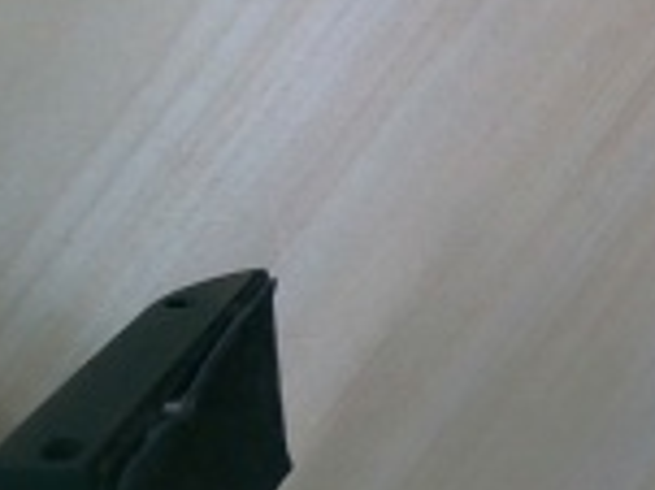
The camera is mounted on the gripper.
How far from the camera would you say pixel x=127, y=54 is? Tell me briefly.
Pixel x=127, y=54 is at a depth of 0.185 meters.
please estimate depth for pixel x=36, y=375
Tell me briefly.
From the lens, pixel x=36, y=375 is about 0.176 meters away.
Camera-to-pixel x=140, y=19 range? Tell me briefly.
The scene depth at pixel x=140, y=19 is 0.186 meters.
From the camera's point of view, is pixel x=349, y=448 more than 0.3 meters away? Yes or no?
no
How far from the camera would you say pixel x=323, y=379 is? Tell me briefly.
From the lens, pixel x=323, y=379 is about 0.177 meters away.
